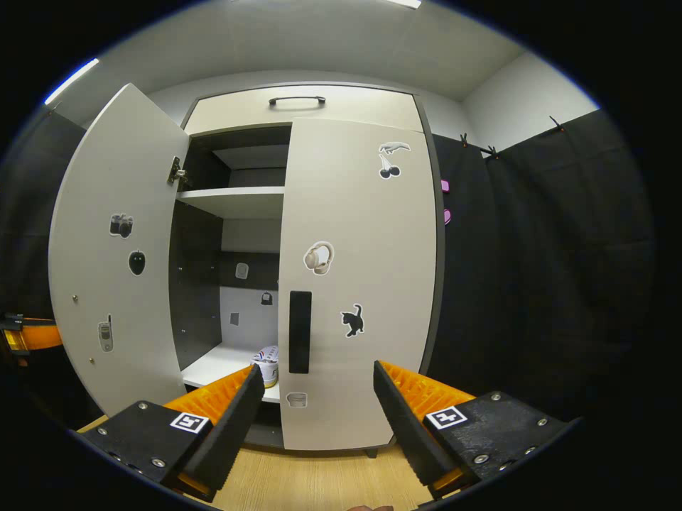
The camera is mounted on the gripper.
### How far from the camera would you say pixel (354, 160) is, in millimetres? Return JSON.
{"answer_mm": 343}

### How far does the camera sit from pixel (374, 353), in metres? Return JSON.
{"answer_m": 0.334}

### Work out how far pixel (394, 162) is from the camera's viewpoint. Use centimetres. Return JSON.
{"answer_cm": 34.9}

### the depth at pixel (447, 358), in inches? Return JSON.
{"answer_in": 32.2}

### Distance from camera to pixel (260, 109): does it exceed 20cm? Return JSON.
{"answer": true}

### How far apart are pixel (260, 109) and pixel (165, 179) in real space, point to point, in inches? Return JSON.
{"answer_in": 9.6}

